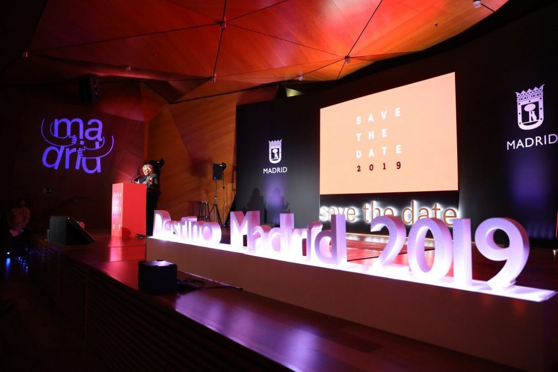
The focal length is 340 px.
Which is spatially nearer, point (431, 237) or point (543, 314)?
point (543, 314)

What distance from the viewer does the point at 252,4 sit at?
17.4 ft

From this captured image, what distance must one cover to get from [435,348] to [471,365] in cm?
17

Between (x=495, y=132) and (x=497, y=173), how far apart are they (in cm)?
62

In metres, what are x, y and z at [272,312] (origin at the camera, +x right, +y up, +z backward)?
(-0.03, -0.69, -1.83)

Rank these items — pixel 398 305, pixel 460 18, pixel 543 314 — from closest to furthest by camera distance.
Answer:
1. pixel 543 314
2. pixel 398 305
3. pixel 460 18

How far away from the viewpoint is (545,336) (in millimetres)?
1132

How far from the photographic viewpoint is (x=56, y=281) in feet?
12.5

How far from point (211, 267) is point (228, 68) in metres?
6.17

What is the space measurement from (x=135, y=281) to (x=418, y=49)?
6.77m

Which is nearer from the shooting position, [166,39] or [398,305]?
[398,305]

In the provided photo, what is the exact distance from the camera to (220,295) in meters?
2.17

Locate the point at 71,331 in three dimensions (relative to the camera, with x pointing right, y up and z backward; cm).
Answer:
(-187, -132, -304)

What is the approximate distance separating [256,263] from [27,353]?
6.28 ft

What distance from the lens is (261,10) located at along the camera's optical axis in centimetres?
552

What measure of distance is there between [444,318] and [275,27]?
5778 millimetres

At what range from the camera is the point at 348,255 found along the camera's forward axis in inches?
126

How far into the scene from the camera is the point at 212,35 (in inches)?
250

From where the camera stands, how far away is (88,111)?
8312 millimetres

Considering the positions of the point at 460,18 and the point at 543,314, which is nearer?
the point at 543,314

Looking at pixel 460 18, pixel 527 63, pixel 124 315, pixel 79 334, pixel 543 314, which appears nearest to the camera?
pixel 543 314

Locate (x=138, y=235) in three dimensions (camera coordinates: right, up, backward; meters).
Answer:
(-2.55, -0.89, -6.12)

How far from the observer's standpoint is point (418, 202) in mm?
6074
